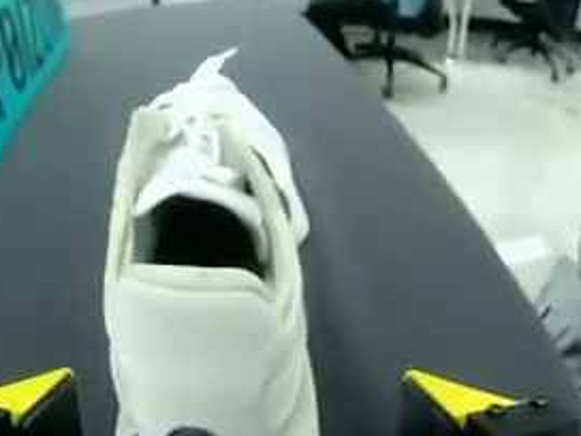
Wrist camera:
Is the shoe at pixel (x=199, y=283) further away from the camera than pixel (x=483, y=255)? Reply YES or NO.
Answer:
NO
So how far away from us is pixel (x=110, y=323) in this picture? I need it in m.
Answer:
0.112m
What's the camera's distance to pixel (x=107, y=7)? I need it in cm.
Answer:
275.0cm
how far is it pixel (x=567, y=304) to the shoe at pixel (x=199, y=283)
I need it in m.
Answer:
0.994m
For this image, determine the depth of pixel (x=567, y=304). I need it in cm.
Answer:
85.1cm
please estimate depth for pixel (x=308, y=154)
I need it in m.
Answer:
0.378m
